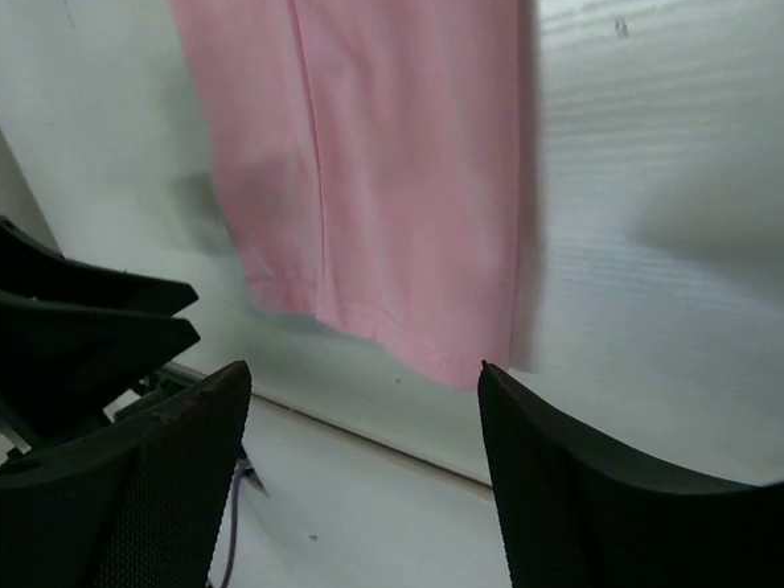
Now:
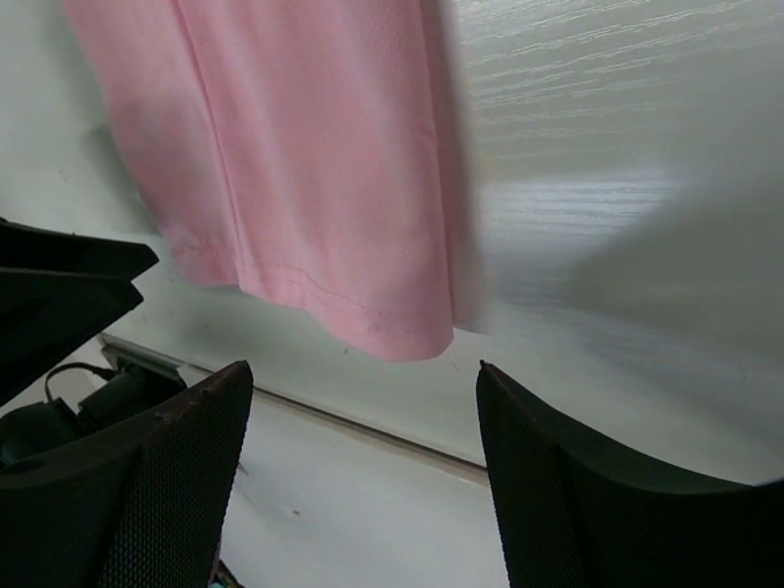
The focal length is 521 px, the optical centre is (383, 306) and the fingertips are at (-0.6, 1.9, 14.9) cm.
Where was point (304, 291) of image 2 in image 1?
[377, 323]
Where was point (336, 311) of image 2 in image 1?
[409, 342]
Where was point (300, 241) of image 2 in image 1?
[380, 280]
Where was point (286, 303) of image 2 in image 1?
[358, 333]
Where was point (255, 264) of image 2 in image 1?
[335, 299]
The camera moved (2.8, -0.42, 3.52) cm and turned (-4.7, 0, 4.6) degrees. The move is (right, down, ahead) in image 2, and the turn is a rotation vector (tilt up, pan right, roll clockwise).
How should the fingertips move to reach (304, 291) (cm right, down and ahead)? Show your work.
In image 1: (377, 323)
Lens distortion: small
Corrected for the turn = (377, 323) rotated by (4.7, 0, -4.6) degrees = (377, 281)
Shift in x = 377 - 304 = 73 px
Pixels from centre = 377 - 383 = -6 px
Depth = (focal length * move right - pixels from centre * move ahead) / shift = (521 * 2.8 - (-6) * 3.52) / 73 = (1458.8 - (-21.12)) / 73 = 1479.92 / 73 = 20.3 cm
Right of the camera = (x - centre x) * depth / focal length = (304 - 383) * 20.3 / 521 = -3.1 cm
Down from the camera = (y - centre y) * depth / focal length = (291 - 306) * 20.3 / 521 = -0.6 cm
From the fingertips = (right, down, depth) - fingertips = (-3.1, -0.6, 20.3) - (-0.6, 1.9, 14.9) = (-2.5, -2.5, 5.4) cm
Is that point where the fingertips would close? no
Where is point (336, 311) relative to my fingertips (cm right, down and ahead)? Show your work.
In image 1: (409, 342)
Lens distortion: small
Corrected for the turn = (409, 342) rotated by (4.7, 0, -4.6) degrees = (410, 297)
Shift in x = 410 - 336 = 74 px
Pixels from centre = 410 - 383 = 27 px
Depth = (focal length * move right - pixels from centre * move ahead) / shift = (521 * 2.8 - 27 * 3.52) / 74 = (1458.8 - 95.04) / 74 = 1363.76 / 74 = 18.4 cm
Right of the camera = (x - centre x) * depth / focal length = (336 - 383) * 18.4 / 521 = -1.7 cm
Down from the camera = (y - centre y) * depth / focal length = (311 - 306) * 18.4 / 521 = 0.2 cm
From the fingertips = (right, down, depth) - fingertips = (-1.7, 0.2, 18.4) - (-0.6, 1.9, 14.9) = (-1.1, -1.7, 3.5) cm
Is that point where the fingertips would close? no
